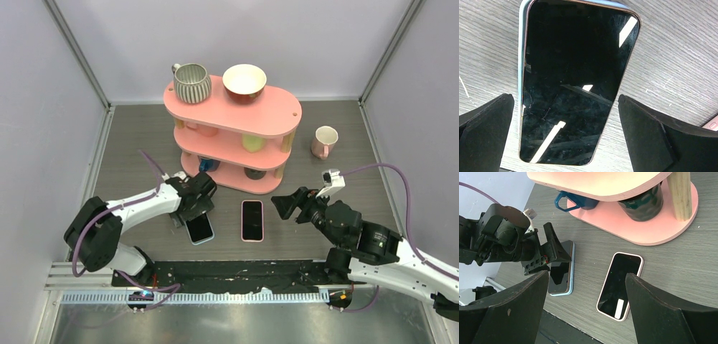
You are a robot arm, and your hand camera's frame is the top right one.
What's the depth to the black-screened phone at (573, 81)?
14.0 cm.
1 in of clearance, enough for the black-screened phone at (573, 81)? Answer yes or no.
no
